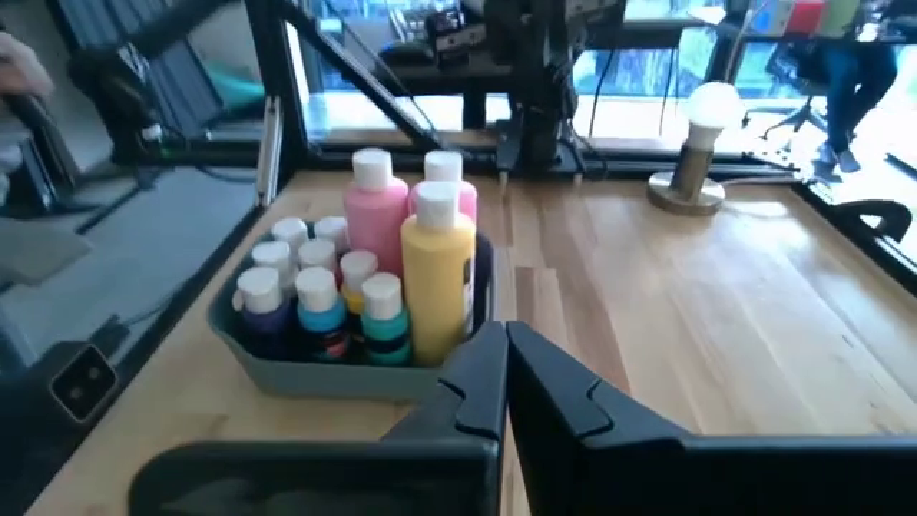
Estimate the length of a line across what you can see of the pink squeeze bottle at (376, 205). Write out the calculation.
Actual size ≈ 7.9 cm
Edge pixels: (376, 148), (376, 254)
Size in the image = 254 − 148 = 106 px
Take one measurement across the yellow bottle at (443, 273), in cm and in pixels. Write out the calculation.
Actual size ≈ 4.6 cm
Edge pixels: (404, 273), (473, 273)
Size in the image = 473 − 404 = 69 px
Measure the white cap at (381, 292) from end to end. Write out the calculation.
Actual size ≈ 3.3 cm
Edge pixels: (380, 272), (384, 320)
Size in the image = √((384 − 380)² + (320 − 272)²) = 48 px
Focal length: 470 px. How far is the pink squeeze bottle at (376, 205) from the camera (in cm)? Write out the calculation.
Depth = focal length × actual size ÷ size in the image = 470 × 7.9 ÷ 106 = 35.0 cm
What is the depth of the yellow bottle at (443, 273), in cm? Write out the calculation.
Depth = focal length × actual size ÷ size in the image = 470 × 4.6 ÷ 69 = 31.3 cm
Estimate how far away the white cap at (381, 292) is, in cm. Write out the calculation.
Depth = focal length × actual size ÷ size in the image = 470 × 3.3 ÷ 48 = 32.3 cm
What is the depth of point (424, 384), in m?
0.333
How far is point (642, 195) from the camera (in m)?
0.645
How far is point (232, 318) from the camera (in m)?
0.333
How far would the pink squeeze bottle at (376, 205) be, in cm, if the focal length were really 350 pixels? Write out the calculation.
Depth = focal length × actual size ÷ size in the image = 350 × 7.9 ÷ 106 = 26.1 cm
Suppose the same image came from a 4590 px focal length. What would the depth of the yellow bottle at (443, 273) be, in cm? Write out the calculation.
Depth = focal length × actual size ÷ size in the image = 4590 × 4.6 ÷ 69 = 306.0 cm
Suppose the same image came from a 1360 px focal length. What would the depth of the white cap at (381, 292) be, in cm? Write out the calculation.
Depth = focal length × actual size ÷ size in the image = 1360 × 3.3 ÷ 48 = 93.5 cm
